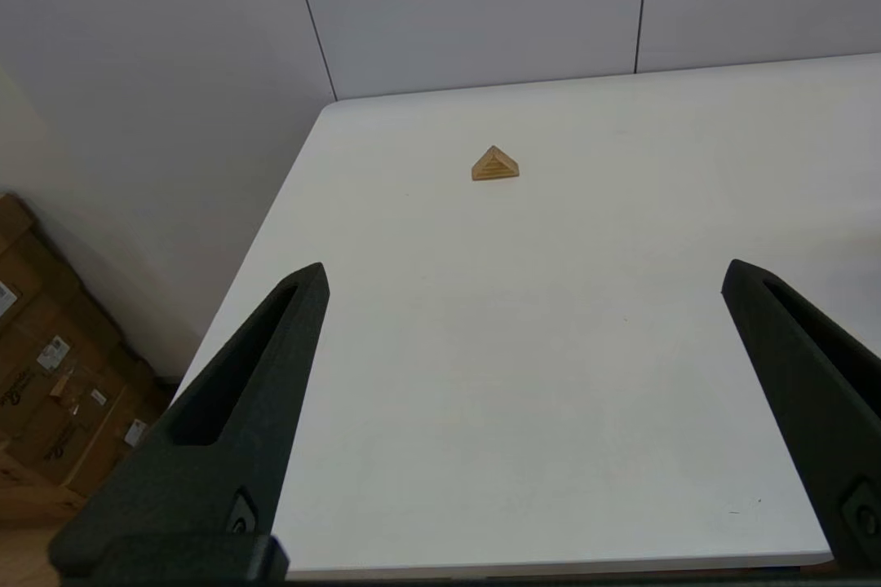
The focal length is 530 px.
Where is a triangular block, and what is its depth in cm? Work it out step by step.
Pixel: (494, 164)
Opposite edges: (474, 164), (514, 160)
Span in the image = √((514 - 474)² + (164 - 160)²) = 40 px
Actual span ≈ 4.0 cm
Depth = focal length × actual span / span in the image = 530 × 4.0 / 40 = 53.0 cm
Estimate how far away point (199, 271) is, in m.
0.92
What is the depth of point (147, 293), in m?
1.05
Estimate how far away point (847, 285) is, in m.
0.39
